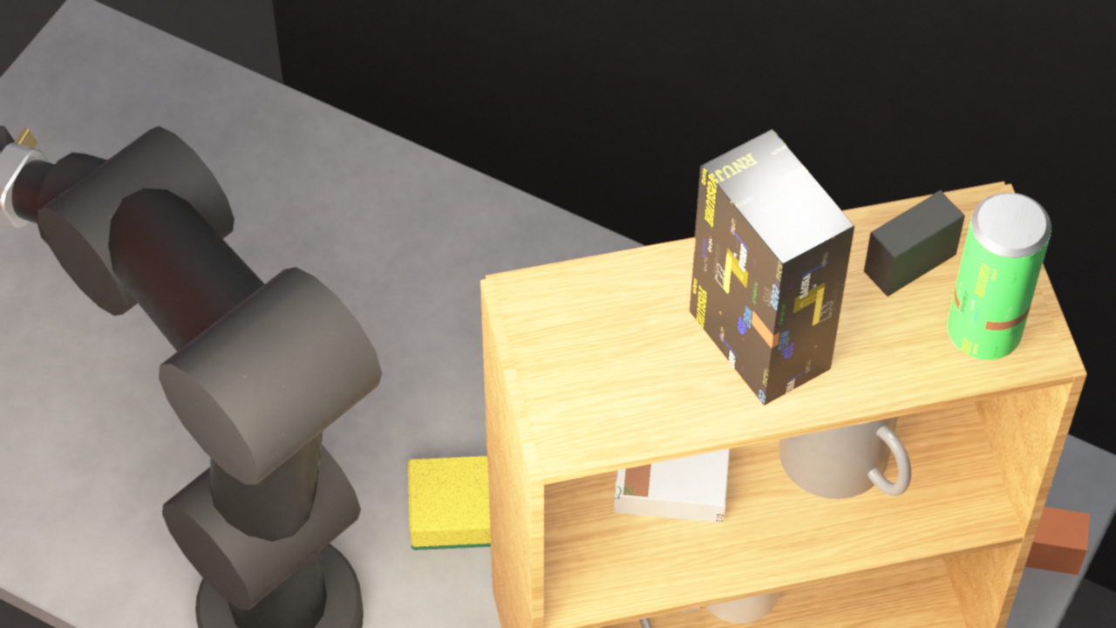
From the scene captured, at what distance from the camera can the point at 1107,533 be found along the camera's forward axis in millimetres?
3070

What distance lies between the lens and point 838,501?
79.97 inches

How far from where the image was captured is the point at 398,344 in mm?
2399

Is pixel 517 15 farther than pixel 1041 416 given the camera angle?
Yes

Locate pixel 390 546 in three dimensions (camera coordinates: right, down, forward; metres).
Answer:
(-0.147, 0.204, 2.282)

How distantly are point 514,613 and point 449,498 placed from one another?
21.1cm

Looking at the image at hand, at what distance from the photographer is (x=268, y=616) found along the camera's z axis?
7.044ft

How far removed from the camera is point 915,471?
2.046 meters

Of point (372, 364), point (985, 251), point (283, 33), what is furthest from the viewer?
point (283, 33)

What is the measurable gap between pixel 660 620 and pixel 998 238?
0.634 meters

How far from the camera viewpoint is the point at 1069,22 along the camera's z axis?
244.2 centimetres

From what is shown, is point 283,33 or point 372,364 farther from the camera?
point 283,33

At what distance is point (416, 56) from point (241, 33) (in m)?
0.675

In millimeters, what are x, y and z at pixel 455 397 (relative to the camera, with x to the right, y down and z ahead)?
(-93, 76, 2368)

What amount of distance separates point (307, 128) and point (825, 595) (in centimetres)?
70.1

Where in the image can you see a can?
[998, 276]

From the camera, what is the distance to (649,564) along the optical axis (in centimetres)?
200.0

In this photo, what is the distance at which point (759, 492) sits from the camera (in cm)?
203.5
